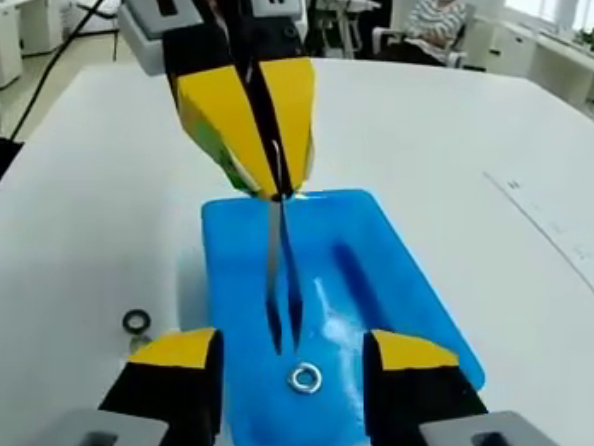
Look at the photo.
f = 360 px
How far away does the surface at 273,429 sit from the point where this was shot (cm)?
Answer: 17.6
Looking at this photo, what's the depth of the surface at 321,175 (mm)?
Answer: 373
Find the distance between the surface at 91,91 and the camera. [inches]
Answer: 19.3
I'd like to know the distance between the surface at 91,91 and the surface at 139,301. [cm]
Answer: 43.4
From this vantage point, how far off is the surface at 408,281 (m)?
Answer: 0.214
